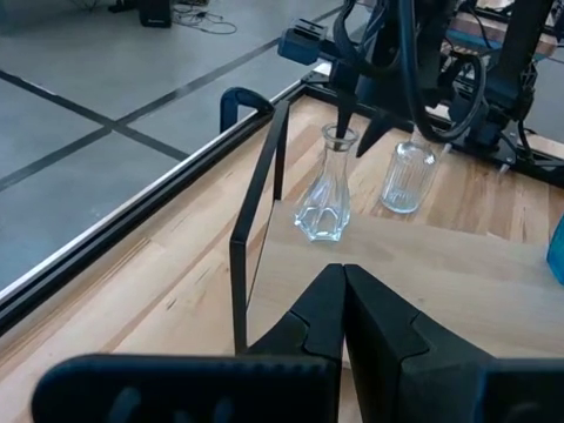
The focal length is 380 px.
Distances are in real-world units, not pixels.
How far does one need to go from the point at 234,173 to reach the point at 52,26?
3.326 meters

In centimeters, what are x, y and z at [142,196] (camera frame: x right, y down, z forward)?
(-17.8, -1.9, 50.5)

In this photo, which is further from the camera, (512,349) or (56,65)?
(56,65)

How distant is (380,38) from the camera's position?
0.285m

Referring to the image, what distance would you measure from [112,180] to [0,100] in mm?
996

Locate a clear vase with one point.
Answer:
(326, 194)

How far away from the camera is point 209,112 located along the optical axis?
7.969 ft

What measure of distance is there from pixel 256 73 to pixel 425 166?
2.619 metres

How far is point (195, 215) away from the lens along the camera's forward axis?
51.5 centimetres

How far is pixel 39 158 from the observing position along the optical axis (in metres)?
1.918

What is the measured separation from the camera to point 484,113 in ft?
2.091

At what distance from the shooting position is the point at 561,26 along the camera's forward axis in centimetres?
147.7

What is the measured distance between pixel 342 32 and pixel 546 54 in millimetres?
1618

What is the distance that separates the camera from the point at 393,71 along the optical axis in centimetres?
27.0

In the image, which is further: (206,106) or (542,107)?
(542,107)

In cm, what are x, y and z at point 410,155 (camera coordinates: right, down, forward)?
(17.4, -7.5, 50.2)

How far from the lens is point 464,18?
5.037ft

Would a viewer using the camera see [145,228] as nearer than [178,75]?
Yes
